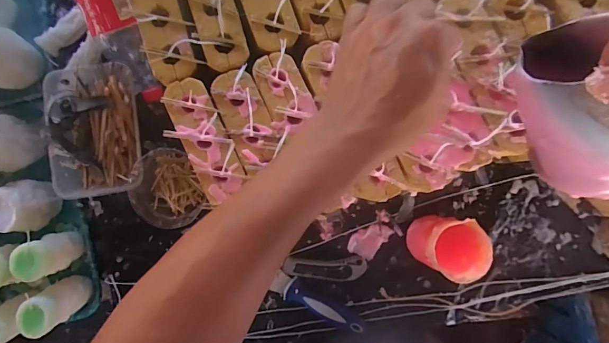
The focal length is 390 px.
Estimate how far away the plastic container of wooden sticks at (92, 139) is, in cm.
52.7
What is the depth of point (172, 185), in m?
0.516
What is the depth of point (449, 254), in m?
0.479
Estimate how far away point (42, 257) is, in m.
0.543
